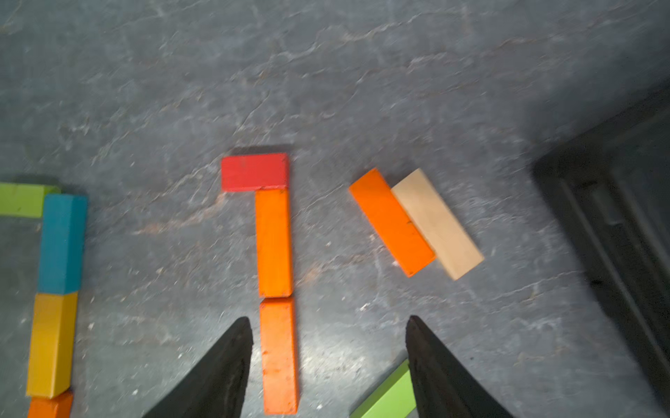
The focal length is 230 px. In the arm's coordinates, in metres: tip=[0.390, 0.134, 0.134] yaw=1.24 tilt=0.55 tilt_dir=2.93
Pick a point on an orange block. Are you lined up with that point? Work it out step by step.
Orange block: pixel (408, 247)
Where the gripper would land: (340, 272)
Offset right in the image ≈ 0.060 m
Offset up in the image ≈ 0.024 m
Image right, in the arm's axes = (cos(yaw), sin(yaw)) = (cos(1.24), sin(1.24)) = (0.325, 0.946)
Image up, in the arm's axes = (-sin(yaw), cos(yaw)) = (-0.946, 0.325)
Move = offset right × image right + offset up × image up = 0.060 × (0.325, 0.946) + 0.024 × (-0.946, 0.325) = (-0.003, 0.065) m
New position = tip + move = (0.390, 0.134) + (-0.003, 0.065) = (0.387, 0.199) m
Length of the move = √((-0.003)² + 0.065²) = 0.065 m
Lined up (within 0.02 m)? 0.065 ≥ 0.02, so no
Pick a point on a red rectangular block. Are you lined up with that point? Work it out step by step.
Red rectangular block: pixel (250, 173)
Where the gripper would land: (340, 272)
Offset right in the image ≈ -0.083 m
Offset up in the image ≈ 0.086 m
Image right, in the arm's axes = (cos(yaw), sin(yaw)) = (cos(1.24), sin(1.24)) = (0.325, 0.946)
Image up, in the arm's axes = (-sin(yaw), cos(yaw)) = (-0.946, 0.325)
Move = offset right × image right + offset up × image up = -0.083 × (0.325, 0.946) + 0.086 × (-0.946, 0.325) = (-0.108, -0.051) m
New position = tip + move = (0.390, 0.134) + (-0.108, -0.051) = (0.282, 0.083) m
Length of the move = √((-0.108)² + (-0.051)²) = 0.119 m
Lined up (within 0.02 m)? 0.119 ≥ 0.02, so no
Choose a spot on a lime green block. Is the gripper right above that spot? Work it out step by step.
Lime green block: pixel (392, 402)
Where the gripper would land: (340, 272)
Offset right in the image ≈ 0.045 m
Offset up in the image ≈ -0.100 m
Image right, in the arm's axes = (cos(yaw), sin(yaw)) = (cos(1.24), sin(1.24)) = (0.325, 0.946)
Image up, in the arm's axes = (-sin(yaw), cos(yaw)) = (-0.946, 0.325)
Move = offset right × image right + offset up × image up = 0.045 × (0.325, 0.946) + (-0.100) × (-0.946, 0.325) = (0.109, 0.010) m
New position = tip + move = (0.390, 0.134) + (0.109, 0.010) = (0.499, 0.144) m
Length of the move = √(0.109² + 0.010²) = 0.109 m
Lined up (within 0.02 m)? 0.109 ≥ 0.02, so no
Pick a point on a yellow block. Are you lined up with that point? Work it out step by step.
Yellow block: pixel (54, 318)
Where the gripper would land: (340, 272)
Offset right in the image ≈ -0.278 m
Offset up in the image ≈ -0.046 m
Image right, in the arm's axes = (cos(yaw), sin(yaw)) = (cos(1.24), sin(1.24)) = (0.325, 0.946)
Image up, in the arm's axes = (-sin(yaw), cos(yaw)) = (-0.946, 0.325)
Move = offset right × image right + offset up × image up = -0.278 × (0.325, 0.946) + (-0.046) × (-0.946, 0.325) = (-0.047, -0.278) m
New position = tip + move = (0.390, 0.134) + (-0.047, -0.278) = (0.343, -0.144) m
Length of the move = √((-0.047)² + (-0.278)²) = 0.282 m
Lined up (within 0.02 m)? 0.282 ≥ 0.02, so no
